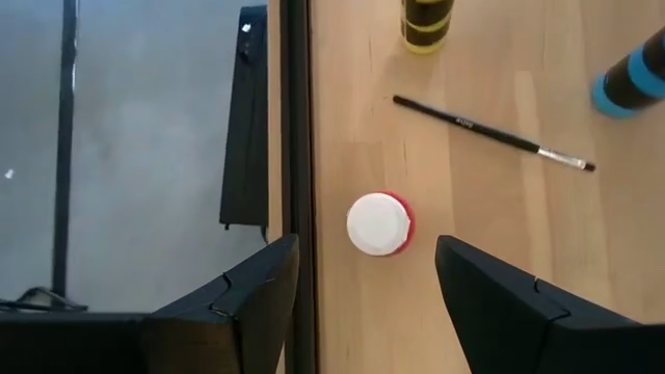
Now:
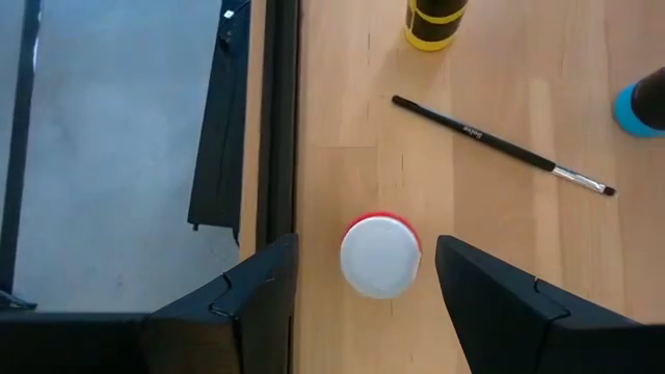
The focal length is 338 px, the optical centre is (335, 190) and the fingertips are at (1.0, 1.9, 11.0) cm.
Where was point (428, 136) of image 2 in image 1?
[426, 129]
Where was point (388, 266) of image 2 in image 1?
[383, 227]
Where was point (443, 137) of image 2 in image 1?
[439, 129]
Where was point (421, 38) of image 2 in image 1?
[415, 44]
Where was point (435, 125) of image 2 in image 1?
[432, 118]
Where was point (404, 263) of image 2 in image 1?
[395, 225]
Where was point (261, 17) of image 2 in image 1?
[276, 33]
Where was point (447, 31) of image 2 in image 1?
[438, 35]
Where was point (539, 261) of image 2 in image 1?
[531, 235]
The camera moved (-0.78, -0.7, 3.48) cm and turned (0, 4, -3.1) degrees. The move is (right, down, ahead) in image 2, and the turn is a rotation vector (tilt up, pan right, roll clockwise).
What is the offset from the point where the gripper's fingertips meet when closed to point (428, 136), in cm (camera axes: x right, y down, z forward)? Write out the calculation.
Match in image 1: (426, 129)
Lens distortion: small
With the camera's turn undone = (426, 129) rotated by (0, -4, 3.1) degrees = (404, 134)
Shift in x = 404 - 428 = -24 px
Pixels from centre = 404 - 335 = 69 px
Depth = (focal length * move right - pixels from centre * move ahead) / shift = (338 * (-0.78) - 69 * 3.48) / (-24) = (-263.64 - 240.12) / (-24) = -503.76 / (-24) = 21.0 cm
Right of the camera = (x - centre x) * depth / focal length = (428 - 335) * 21.0 / 338 = 5.8 cm
Down from the camera = (y - centre y) * depth / focal length = (136 - 190) * 21.0 / 338 = -3.4 cm
From the fingertips = (right, down, depth) - fingertips = (5.8, -3.4, 21.0) - (1.0, 1.9, 11.0) = (4.8, -5.3, 10.0) cm
Between the fingers? no
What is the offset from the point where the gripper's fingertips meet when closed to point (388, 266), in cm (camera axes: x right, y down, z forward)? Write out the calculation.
Match in image 1: (383, 227)
Lens distortion: small
With the camera's turn undone = (383, 227) rotated by (0, -4, 3.1) degrees = (357, 229)
Shift in y = 229 - 266 = -37 px
Pixels from centre = 229 - 190 = 39 px
Depth = (focal length * move down - pixels from centre * move ahead) / shift = (338 * (-0.7) - 39 * 3.48) / (-37) = (-236.6 - 135.72) / (-37) = -372.32 / (-37) = 10.1 cm
Right of the camera = (x - centre x) * depth / focal length = (388 - 335) * 10.1 / 338 = 1.6 cm
Down from the camera = (y - centre y) * depth / focal length = (266 - 190) * 10.1 / 338 = 2.3 cm
From the fingertips = (right, down, depth) - fingertips = (1.6, 2.3, 10.1) - (1.0, 1.9, 11.0) = (0.6, 0.4, -0.9) cm
Between the fingers? yes
